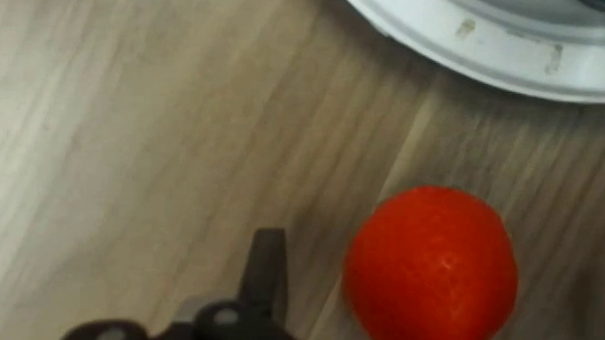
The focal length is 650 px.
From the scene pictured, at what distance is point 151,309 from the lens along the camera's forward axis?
0.18m

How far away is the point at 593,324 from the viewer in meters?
0.20

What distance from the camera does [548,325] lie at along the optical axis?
19.6cm

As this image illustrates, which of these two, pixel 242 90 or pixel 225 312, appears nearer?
pixel 225 312

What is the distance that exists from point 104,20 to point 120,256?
0.06 meters

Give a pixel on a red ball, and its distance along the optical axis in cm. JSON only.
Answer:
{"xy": [431, 275], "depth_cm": 14.5}

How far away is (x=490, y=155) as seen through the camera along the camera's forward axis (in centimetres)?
19.0

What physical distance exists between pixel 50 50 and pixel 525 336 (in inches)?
6.28

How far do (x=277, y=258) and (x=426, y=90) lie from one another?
7.5 centimetres

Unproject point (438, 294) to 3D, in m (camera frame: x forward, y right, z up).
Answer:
(0.144, 0.030, -0.028)

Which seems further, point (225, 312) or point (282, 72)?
point (282, 72)

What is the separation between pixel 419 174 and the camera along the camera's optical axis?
0.19 meters

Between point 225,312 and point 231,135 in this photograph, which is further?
point 231,135

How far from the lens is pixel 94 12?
0.18 metres

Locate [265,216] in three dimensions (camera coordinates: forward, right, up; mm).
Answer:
(185, -10, -13)

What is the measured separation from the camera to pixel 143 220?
182mm

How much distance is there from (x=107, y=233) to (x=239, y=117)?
0.158 ft

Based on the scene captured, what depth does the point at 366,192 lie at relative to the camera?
0.614 ft
